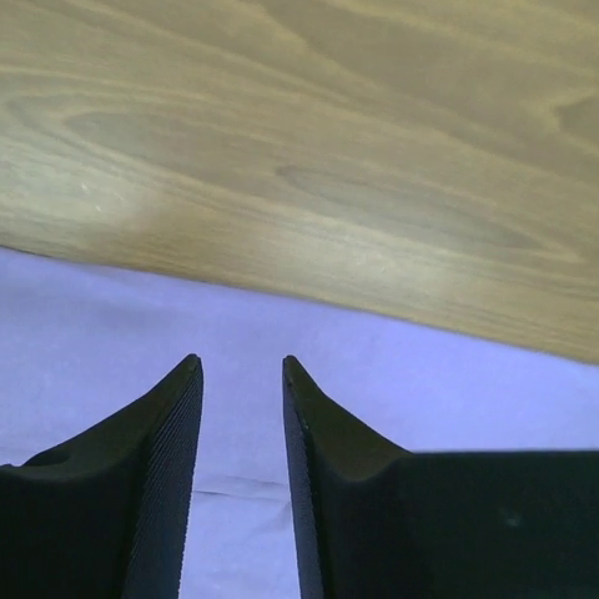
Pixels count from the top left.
Prompt: How far are you from the cloth at [23, 348]? Measure from the fingertips.
1. 3 centimeters
2. 12 centimeters
3. 6 centimeters
Response: 2.

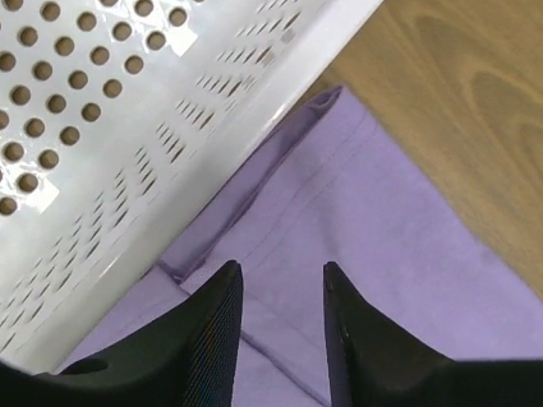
Prompt: How far are you from the cloth at [330, 192]? Measure from the fingertips.
1. 14 centimeters
2. 26 centimeters
3. 7 centimeters
Response: 3.

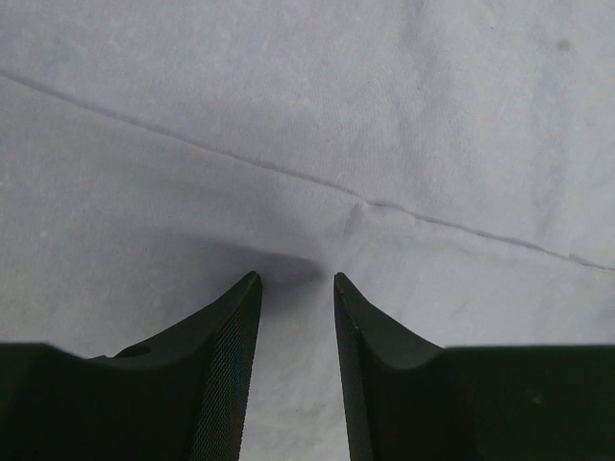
Prompt: How far are you from the cloth at [417, 148]? Measure from the fingertips.
1. 44 centimeters
2. 25 centimeters
3. 14 centimeters
4. 8 centimeters
Response: 4.

